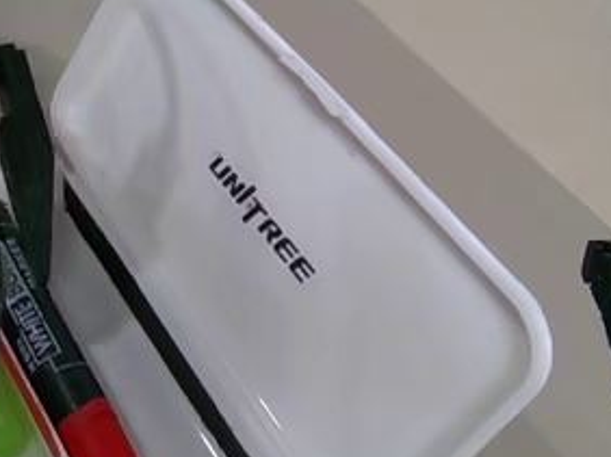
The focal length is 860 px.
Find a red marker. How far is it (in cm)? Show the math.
Location: (57, 369)
Endpoints: (26, 372), (76, 346)
Size in the image = √((76 − 26)² + (372 − 346)²) = 56 px
True size ≈ 1.6 cm
Depth = focal length × true size ÷ size in the image = 860 × 1.6 ÷ 56 = 24.6 cm
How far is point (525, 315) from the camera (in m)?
0.197
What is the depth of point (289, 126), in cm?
25.0
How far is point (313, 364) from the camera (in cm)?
24.2
